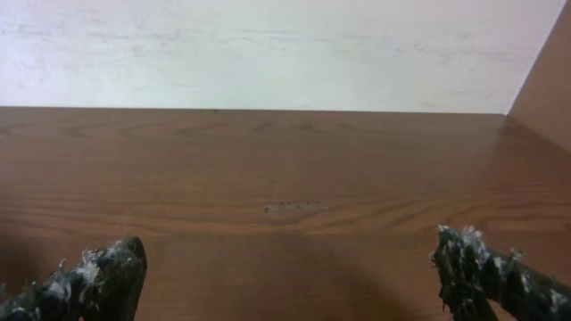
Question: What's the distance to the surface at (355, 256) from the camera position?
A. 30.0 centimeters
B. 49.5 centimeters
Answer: A

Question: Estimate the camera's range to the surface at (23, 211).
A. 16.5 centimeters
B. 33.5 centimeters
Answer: B

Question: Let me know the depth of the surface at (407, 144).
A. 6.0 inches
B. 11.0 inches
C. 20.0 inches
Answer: C

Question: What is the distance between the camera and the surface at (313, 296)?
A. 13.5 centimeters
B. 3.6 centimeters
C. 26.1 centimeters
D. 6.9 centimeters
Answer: C

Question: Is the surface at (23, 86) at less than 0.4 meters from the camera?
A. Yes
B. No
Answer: B

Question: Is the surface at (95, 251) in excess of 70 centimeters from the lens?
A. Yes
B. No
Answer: B

